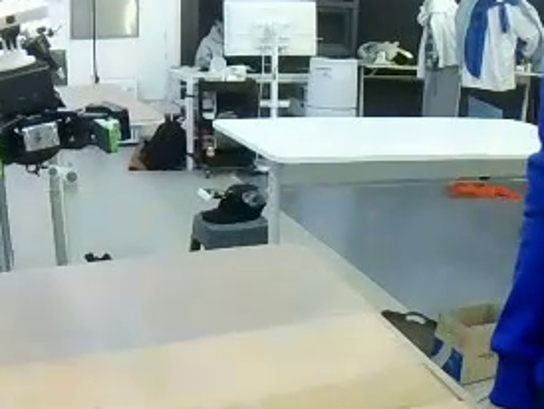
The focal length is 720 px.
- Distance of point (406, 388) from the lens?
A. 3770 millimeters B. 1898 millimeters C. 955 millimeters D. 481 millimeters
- D. 481 millimeters
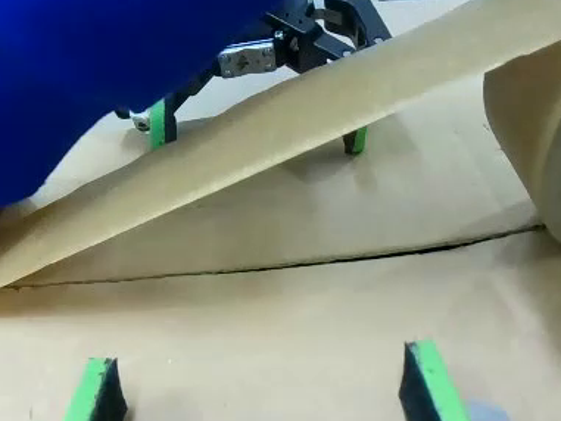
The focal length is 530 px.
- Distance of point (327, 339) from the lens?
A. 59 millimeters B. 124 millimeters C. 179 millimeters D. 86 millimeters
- C. 179 millimeters
